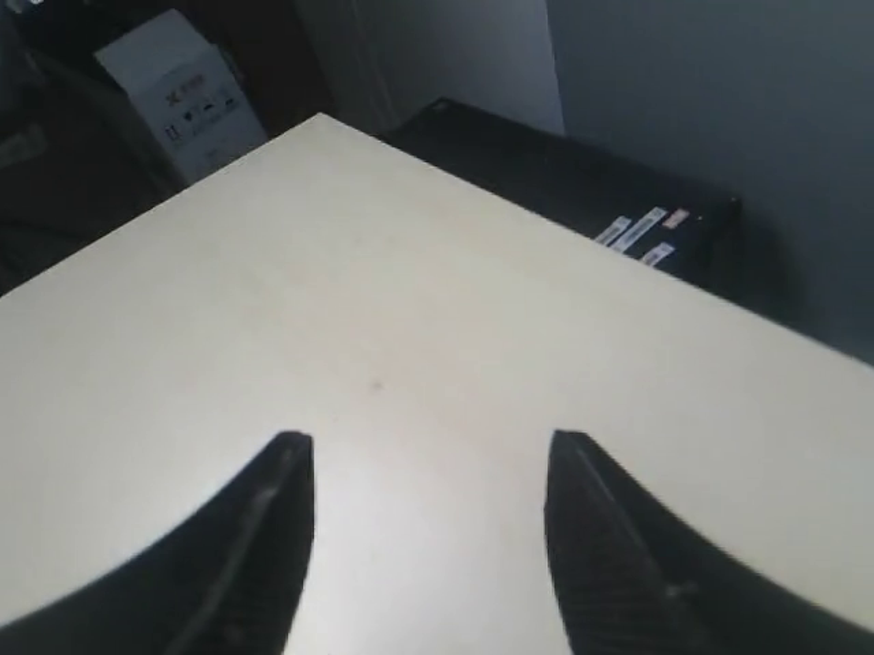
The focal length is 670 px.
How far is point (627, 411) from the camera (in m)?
0.392
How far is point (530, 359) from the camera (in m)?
0.439
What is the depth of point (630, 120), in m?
0.869
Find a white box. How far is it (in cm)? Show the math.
Location: (174, 75)
Edge pixels: (142, 121), (228, 68)
Apparent size = sqrt((228 - 142)^2 + (121 - 68)^2) = 101 px
Physical size ≈ 21.1 cm
Distance = focal length * physical size / apparent size = 670 * 21.1 / 101 = 140.0 cm
